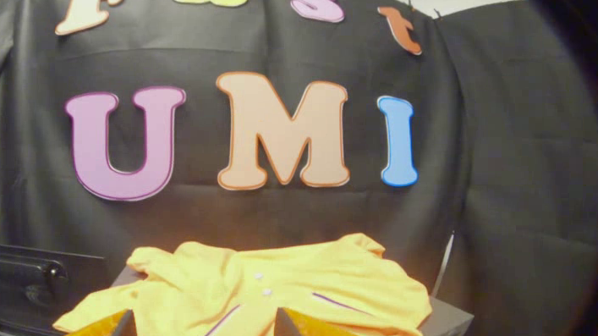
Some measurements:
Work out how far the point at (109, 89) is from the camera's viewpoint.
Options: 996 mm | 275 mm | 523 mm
523 mm
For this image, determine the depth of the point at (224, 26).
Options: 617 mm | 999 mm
617 mm
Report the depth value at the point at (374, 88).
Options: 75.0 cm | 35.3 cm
75.0 cm
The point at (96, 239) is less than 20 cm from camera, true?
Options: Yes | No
No
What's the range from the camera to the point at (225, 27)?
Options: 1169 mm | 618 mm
618 mm
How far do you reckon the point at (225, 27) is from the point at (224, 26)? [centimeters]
0.4 cm.
